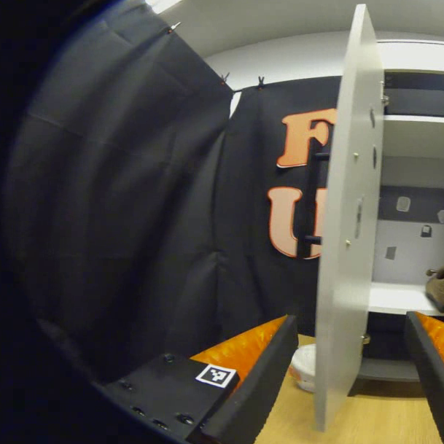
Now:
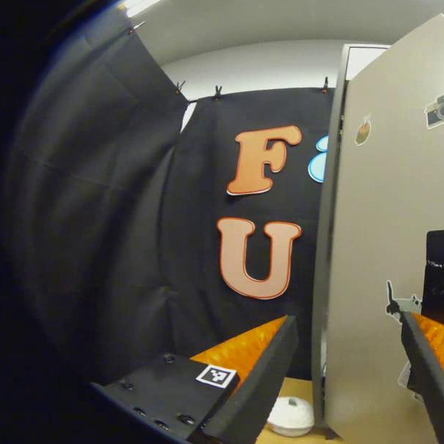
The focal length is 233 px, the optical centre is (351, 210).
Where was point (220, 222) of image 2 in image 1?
[270, 191]
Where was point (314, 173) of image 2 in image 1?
hidden
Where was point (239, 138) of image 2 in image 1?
[285, 120]
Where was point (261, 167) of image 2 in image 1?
[307, 143]
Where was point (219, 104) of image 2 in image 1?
[262, 92]
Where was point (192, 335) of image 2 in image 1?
[236, 297]
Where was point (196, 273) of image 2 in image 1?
[246, 237]
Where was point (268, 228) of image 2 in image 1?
[314, 194]
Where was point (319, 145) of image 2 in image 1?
hidden
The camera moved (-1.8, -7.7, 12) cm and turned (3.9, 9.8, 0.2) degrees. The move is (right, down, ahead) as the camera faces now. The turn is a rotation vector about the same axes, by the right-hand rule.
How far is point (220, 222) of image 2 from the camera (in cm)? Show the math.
In image 1: (270, 191)
Lens distortion: too large to triangulate
Estimated depth ≈ 77.4 cm
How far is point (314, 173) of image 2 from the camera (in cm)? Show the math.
In image 1: hidden, so can't triangulate
Estimated depth ≈ 85.0 cm
